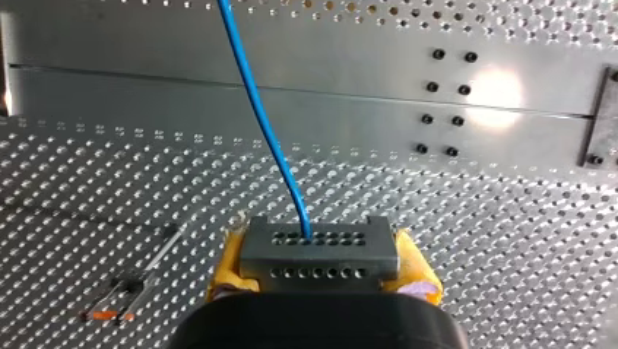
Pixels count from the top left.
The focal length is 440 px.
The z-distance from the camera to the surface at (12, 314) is 0.509 m.
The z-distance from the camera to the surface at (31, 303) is 0.503 m.
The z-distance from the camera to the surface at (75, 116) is 0.449 m.
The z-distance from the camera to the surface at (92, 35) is 0.428 m.
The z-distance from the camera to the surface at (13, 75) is 0.440 m.
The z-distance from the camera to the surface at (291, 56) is 0.425 m.
